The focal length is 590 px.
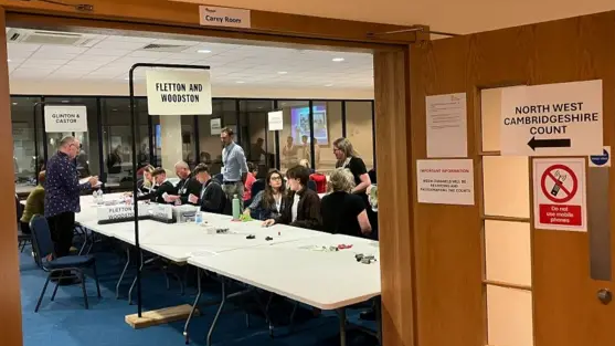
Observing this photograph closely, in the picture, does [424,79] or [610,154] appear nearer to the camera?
[610,154]

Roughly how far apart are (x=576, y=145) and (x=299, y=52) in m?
6.04

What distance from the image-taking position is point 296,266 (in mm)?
3745

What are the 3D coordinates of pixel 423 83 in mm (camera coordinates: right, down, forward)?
(528, -407, 2695)

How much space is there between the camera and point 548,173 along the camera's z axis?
2.32 meters

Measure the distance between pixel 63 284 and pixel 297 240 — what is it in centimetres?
322

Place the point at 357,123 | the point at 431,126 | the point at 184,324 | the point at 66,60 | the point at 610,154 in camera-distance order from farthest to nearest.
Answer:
the point at 357,123 > the point at 66,60 > the point at 184,324 > the point at 431,126 > the point at 610,154

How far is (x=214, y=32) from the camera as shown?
228 centimetres

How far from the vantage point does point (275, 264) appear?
3.83m

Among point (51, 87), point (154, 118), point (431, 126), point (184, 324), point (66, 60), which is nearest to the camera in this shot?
point (431, 126)

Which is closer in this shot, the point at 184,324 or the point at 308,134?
the point at 184,324

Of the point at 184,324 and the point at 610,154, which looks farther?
the point at 184,324

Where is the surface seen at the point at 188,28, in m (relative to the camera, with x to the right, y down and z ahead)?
(-0.45, -0.54, 2.24)

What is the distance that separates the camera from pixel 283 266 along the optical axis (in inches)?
148

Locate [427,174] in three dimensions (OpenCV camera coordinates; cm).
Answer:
(55, 1, 272)

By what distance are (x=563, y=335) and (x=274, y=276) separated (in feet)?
5.50

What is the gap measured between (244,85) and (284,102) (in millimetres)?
1693

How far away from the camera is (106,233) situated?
5.60 m

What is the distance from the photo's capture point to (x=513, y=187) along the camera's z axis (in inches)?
118

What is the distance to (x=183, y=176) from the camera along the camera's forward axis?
779cm

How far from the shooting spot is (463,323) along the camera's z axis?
8.59 ft

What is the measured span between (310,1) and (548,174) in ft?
3.92

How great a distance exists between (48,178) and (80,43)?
1651mm
